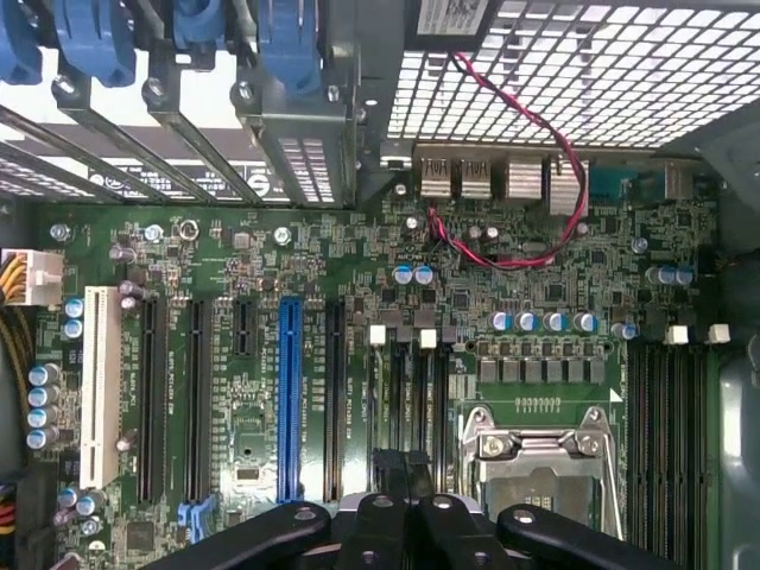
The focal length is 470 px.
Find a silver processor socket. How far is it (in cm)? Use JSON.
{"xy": [542, 457], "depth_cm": 21.3}
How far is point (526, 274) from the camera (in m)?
0.222
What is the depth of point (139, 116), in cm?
11.5
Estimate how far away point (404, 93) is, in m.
0.140
